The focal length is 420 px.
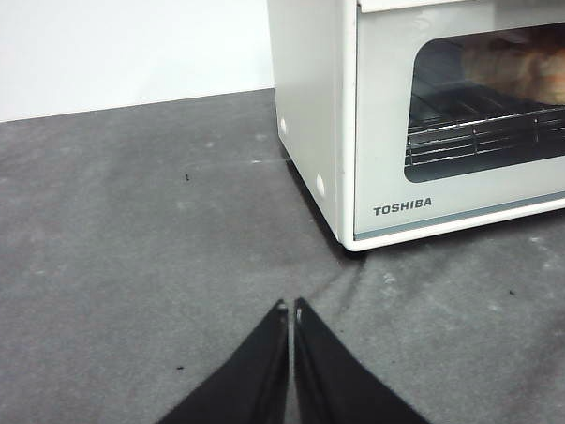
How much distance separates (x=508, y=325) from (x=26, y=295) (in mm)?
329

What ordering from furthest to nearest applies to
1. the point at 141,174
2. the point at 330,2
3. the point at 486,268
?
the point at 141,174, the point at 486,268, the point at 330,2

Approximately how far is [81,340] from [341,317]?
0.166 metres

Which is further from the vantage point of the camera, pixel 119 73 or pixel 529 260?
pixel 119 73

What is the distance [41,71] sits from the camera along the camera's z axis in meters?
0.615

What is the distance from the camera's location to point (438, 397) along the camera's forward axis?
0.222 m

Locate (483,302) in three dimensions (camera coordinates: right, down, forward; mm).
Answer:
(131, 59, 275)

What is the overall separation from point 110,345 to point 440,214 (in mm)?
233

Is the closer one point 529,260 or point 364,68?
point 364,68

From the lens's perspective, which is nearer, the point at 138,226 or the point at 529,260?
the point at 529,260

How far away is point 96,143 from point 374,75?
0.435 m

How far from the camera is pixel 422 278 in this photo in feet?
0.978

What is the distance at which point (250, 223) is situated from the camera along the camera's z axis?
0.372 meters

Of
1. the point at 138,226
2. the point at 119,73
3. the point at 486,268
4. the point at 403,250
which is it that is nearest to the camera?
the point at 486,268

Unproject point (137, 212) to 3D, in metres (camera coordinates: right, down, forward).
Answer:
(-0.136, 0.000, 0.402)

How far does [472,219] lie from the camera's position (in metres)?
0.296

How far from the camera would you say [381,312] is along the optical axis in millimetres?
274

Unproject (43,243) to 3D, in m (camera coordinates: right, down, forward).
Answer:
(-0.205, 0.027, 0.372)

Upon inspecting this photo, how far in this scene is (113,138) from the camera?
1.849 feet

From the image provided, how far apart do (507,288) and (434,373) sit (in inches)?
3.59

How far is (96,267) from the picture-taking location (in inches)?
13.24

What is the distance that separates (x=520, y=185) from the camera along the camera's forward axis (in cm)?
29.4

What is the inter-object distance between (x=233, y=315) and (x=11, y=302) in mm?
165
